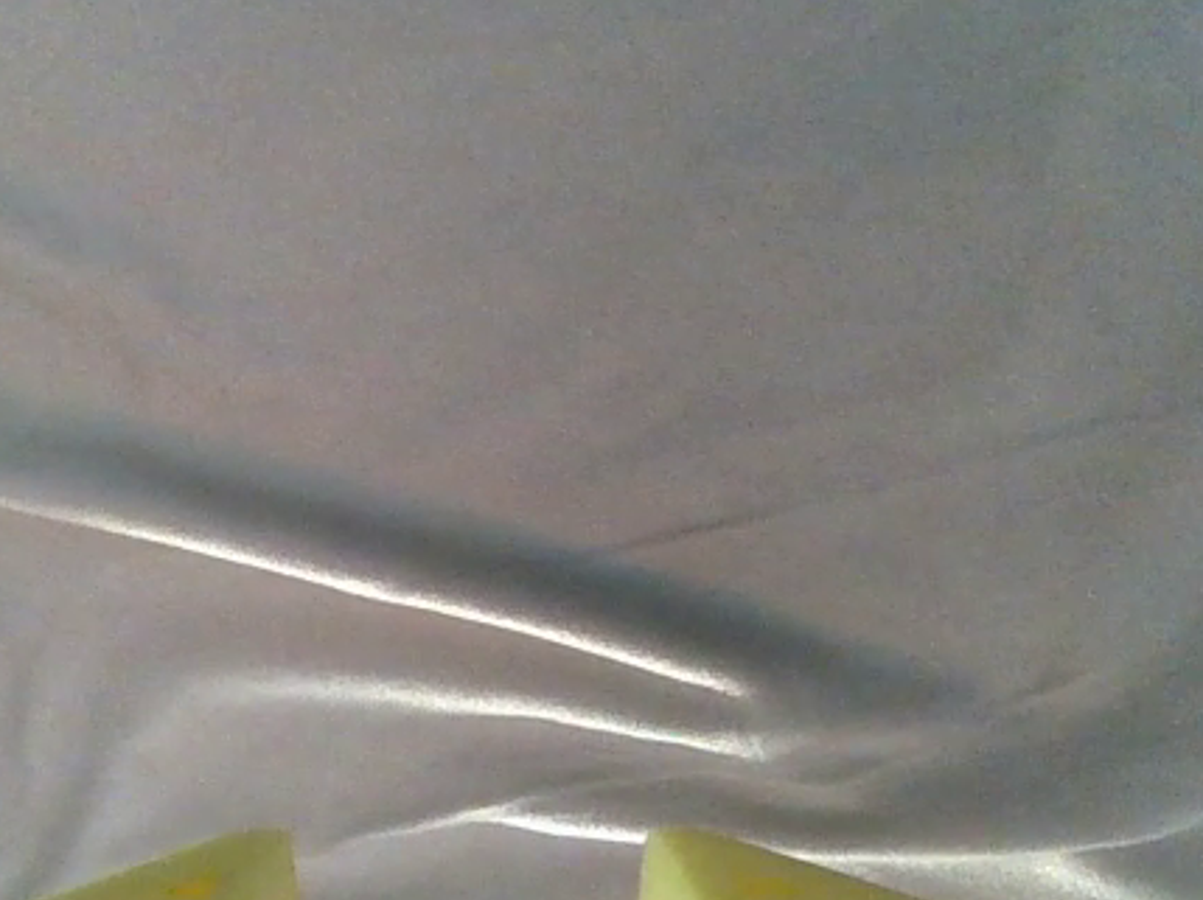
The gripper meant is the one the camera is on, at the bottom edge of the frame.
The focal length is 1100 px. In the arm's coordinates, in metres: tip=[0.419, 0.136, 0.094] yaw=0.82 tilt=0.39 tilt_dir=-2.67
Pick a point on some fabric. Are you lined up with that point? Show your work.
Fabric: pixel (466, 337)
Spot straight below the gripper: (659, 541)
Error right in the image ≈ -0.029 m
Error up in the image ≈ 0.029 m
Image right, in the arm's axes = (cos(yaw), sin(yaw)) = (cos(0.82), sin(0.82)) = (0.682, 0.731)
Image up, in the arm's axes = (-sin(yaw), cos(yaw)) = (-0.731, 0.682)
Move = error right × image right + error up × image up = -0.029 × (0.682, 0.731) + 0.029 × (-0.731, 0.682) = (-0.041, -0.001) m
Goal = tip + move = (0.419, 0.136) + (-0.041, -0.001) = (0.378, 0.135) m
Length of the move = √((-0.041)² + (-0.001)²) = 0.041 m
Lined up (within 0.02 m)? 0.041 ≥ 0.02, so no
